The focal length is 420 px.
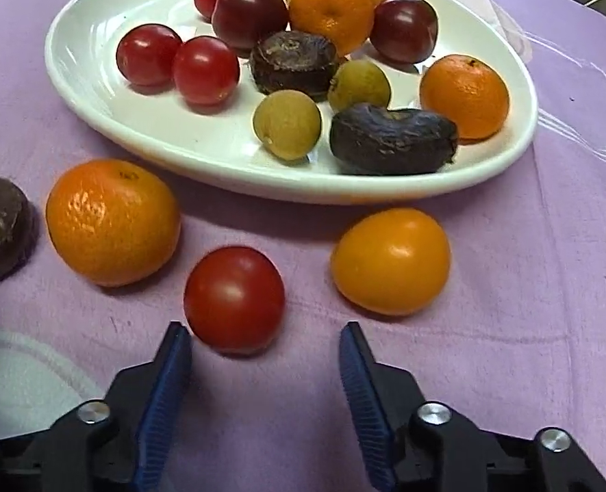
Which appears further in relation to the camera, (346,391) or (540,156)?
(540,156)

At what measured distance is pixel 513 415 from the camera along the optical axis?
0.406 ft

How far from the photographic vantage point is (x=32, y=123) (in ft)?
0.544

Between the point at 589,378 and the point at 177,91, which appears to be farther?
the point at 177,91

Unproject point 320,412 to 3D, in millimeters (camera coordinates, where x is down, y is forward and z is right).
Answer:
(50, 119, 6)

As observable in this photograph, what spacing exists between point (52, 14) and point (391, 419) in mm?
314

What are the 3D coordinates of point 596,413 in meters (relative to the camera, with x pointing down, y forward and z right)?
(0.065, 0.125, 0.115)

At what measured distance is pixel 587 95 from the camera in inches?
9.72

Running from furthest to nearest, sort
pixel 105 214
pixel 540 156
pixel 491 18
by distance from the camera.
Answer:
pixel 491 18, pixel 540 156, pixel 105 214

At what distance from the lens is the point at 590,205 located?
0.605ft

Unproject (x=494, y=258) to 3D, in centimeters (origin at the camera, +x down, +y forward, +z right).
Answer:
(0.6, 16.1, 7.8)

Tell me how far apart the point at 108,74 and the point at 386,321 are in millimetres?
169

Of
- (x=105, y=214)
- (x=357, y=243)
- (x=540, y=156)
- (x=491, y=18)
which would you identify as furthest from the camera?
(x=491, y=18)

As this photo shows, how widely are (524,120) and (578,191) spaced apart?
57 mm

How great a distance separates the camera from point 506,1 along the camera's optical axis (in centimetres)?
31.8

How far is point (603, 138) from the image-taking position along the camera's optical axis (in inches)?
8.66

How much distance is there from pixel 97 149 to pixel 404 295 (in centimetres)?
13.6

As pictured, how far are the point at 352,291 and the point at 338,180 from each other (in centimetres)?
3.5

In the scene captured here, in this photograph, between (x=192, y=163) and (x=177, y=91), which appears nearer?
(x=192, y=163)

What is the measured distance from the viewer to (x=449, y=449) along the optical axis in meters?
0.070

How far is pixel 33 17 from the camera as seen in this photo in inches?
8.82

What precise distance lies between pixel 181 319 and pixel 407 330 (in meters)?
0.075

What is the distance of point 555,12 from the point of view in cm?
33.6
